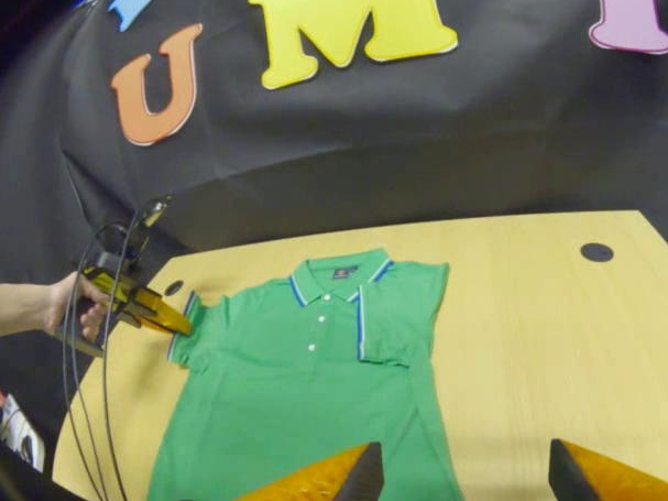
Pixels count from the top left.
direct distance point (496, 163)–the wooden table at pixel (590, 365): 41.5 centimeters
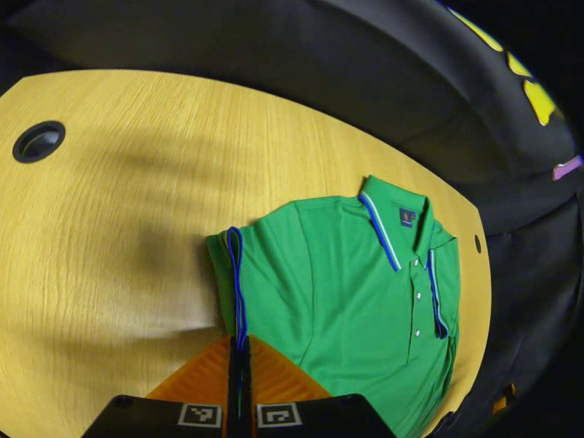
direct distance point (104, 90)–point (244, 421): 31.0 centimeters
